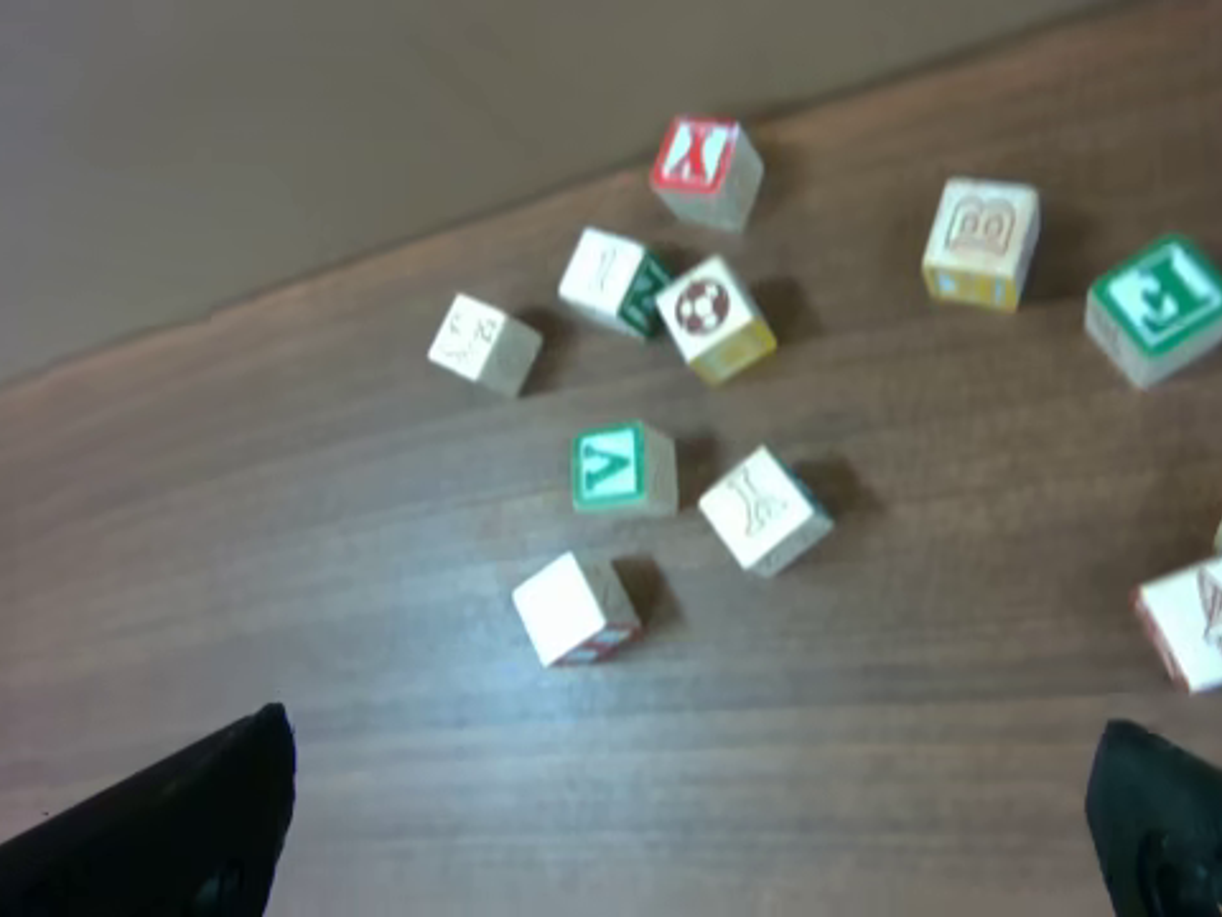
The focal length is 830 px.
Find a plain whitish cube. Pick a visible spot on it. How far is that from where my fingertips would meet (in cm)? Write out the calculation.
Where the fingertips would meet: at (690, 760), depth ≈ 9.5 cm
Plain whitish cube: at (765, 513), depth ≈ 27.3 cm
Ahead = object depth − fingertip depth = 27.3 − 9.5 = 17.8 cm
Right of the fingertips ≈ 2.4 cm
Down from the fingertips ≈ -1.6 cm
Straight-line distance = √(ahead² + right² + down²) = √(17.8² + 2.4² + (-1.6)²) = 18.0 cm
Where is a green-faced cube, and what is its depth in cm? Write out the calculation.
Position in the image: (1162, 306)
Edges: (1127, 263), (1195, 358)
Span in the image = √((1195 − 1127)² + (358 − 263)²) = 117 px
Actual span ≈ 3.5 cm
Depth = focal length × actual span / span in the image = 830 × 3.5 / 117 = 24.8 cm
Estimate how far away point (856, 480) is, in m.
0.294
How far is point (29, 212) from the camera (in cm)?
36.4
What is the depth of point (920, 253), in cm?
30.2
